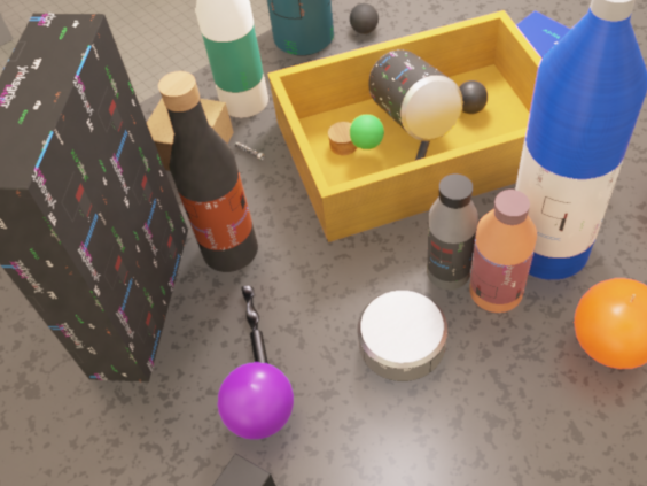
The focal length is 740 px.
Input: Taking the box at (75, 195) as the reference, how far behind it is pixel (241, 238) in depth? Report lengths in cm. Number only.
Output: 19.5
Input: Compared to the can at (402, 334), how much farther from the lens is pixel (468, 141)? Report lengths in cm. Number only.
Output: 18.2
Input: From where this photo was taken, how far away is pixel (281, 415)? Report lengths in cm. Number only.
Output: 63.4
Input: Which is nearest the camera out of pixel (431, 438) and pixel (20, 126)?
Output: pixel (20, 126)
